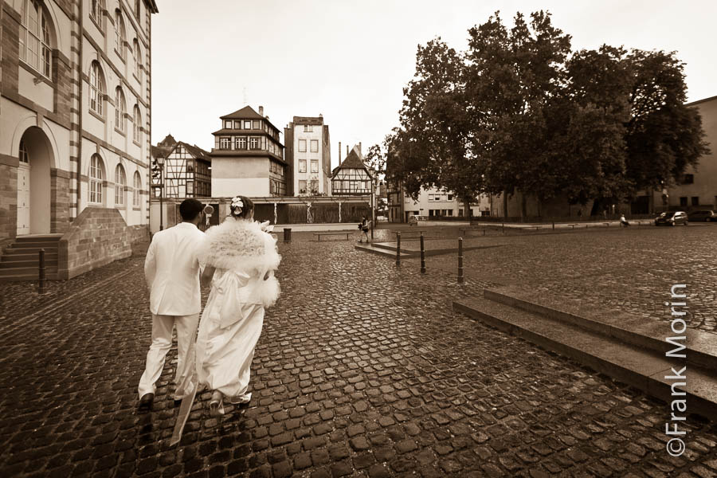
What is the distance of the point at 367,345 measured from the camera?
5.27 meters

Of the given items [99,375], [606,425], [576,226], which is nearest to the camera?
[606,425]

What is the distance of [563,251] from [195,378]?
54.2ft

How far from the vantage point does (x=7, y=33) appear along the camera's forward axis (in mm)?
10758

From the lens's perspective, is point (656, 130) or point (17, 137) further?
point (656, 130)

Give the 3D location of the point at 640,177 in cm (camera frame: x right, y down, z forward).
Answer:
(2824, -619, 3519)

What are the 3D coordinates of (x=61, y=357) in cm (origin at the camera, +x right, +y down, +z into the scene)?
(-405, 162, 479)

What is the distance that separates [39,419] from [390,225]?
52.4 meters

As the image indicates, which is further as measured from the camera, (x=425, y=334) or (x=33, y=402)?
(x=425, y=334)

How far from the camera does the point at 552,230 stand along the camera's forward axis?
99.2 ft

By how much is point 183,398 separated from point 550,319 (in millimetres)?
5538

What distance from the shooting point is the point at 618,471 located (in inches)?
103

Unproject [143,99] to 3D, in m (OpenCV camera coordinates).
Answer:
(-14.94, -9.67, 24.42)

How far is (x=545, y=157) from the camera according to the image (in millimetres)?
28203

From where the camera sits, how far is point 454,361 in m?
4.67

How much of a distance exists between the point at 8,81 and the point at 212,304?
1325 cm

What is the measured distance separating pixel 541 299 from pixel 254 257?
18.3ft

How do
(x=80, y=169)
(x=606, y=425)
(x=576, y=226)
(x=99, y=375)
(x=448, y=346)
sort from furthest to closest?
(x=576, y=226)
(x=80, y=169)
(x=448, y=346)
(x=99, y=375)
(x=606, y=425)

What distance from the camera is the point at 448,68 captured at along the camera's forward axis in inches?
1394

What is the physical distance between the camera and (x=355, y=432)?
10.3 ft

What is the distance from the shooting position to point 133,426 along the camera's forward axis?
3.24 meters

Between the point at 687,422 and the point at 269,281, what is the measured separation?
4142 millimetres

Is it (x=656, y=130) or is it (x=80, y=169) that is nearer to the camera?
(x=80, y=169)
